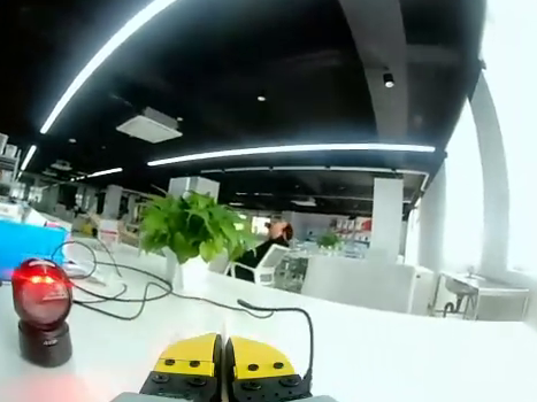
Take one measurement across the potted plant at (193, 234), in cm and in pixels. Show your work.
Actual span ≈ 23.7 cm
Edges: (163, 196), (213, 258)
Span in pixels = √((213 − 163)² + (258 − 196)²) = 80 px
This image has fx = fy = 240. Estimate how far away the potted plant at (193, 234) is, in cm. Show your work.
Depth = focal length × actual span / span in pixels = 240 × 23.7 / 80 = 71.1 cm
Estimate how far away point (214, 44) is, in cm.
205.3
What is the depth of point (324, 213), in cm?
524.8
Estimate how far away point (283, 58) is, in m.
2.131
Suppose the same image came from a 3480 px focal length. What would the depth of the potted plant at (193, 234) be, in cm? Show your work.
Depth = focal length × actual span / span in pixels = 3480 × 23.7 / 80 = 1031.0 cm
